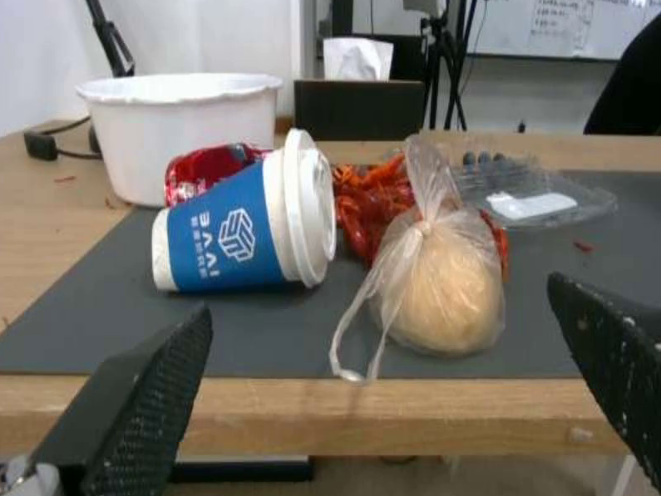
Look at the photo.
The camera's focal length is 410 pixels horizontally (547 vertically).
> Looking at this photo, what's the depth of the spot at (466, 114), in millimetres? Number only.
2759
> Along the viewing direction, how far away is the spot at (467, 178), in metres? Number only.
0.487
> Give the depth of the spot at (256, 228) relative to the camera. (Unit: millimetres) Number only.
278
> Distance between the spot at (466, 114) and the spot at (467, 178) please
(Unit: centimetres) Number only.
247.4
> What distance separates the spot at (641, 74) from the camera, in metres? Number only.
1.631
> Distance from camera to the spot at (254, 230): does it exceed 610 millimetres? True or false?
false
